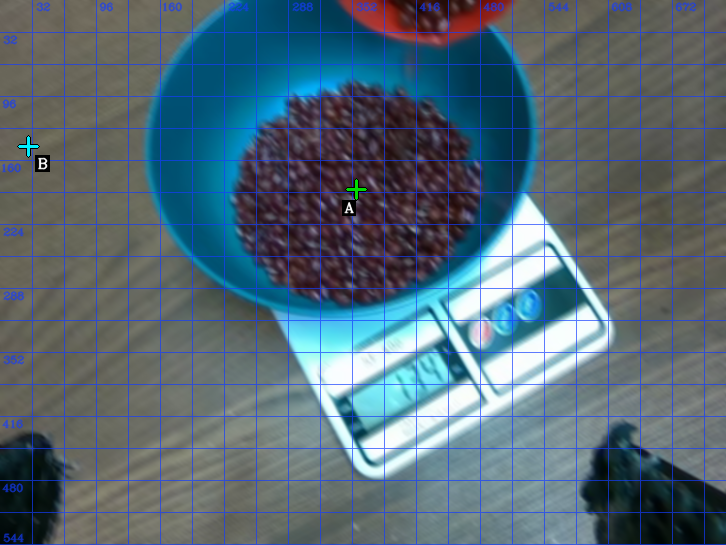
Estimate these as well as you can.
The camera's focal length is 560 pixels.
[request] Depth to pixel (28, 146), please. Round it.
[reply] 14 in
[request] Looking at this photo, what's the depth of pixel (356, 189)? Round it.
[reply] 11 in
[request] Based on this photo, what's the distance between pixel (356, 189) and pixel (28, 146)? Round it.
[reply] 10 in
